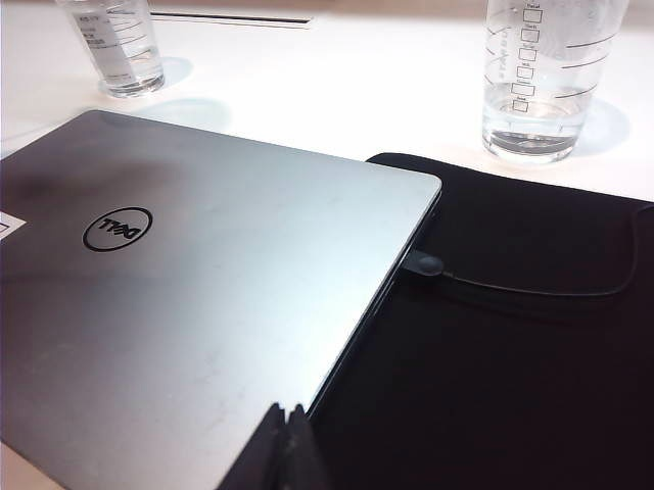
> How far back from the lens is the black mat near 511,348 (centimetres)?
21.0
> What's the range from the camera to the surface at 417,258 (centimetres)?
24.2
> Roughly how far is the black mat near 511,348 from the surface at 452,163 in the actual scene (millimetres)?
167
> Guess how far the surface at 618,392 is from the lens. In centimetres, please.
19.0
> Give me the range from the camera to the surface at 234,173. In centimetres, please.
31.2
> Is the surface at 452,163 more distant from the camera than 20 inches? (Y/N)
N.
